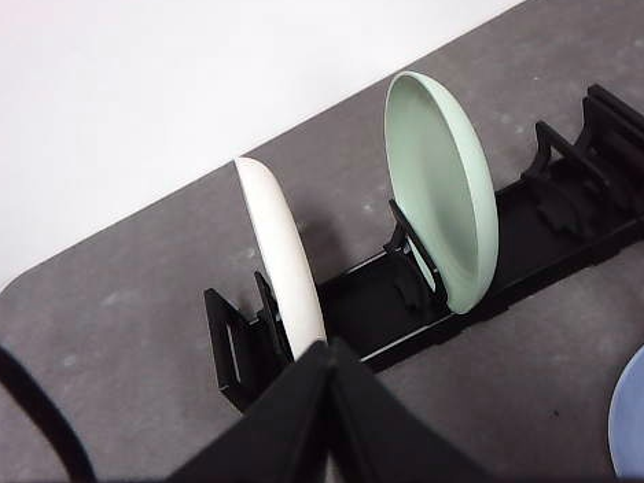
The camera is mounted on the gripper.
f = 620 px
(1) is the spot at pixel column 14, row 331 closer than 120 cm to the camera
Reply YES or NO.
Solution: YES
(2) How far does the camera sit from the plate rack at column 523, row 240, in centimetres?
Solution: About 56.6 cm from the camera.
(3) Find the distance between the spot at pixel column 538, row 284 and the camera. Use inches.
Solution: Looks like 20.6 in.
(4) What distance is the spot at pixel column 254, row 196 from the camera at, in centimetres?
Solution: I'd say 43.6 cm.
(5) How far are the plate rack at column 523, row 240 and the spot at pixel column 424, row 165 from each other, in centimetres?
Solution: It comes to 11.5 cm.
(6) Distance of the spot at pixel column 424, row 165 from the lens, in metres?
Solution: It's about 0.549 m away.
